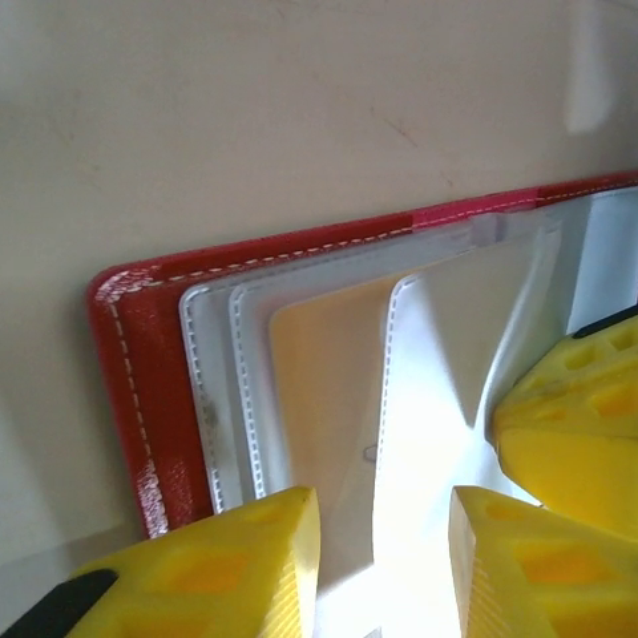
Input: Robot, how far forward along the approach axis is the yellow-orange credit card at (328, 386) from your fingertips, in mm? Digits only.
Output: 17
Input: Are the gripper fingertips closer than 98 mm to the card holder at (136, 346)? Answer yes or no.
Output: Yes.
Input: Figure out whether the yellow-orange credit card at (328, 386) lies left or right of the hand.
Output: left
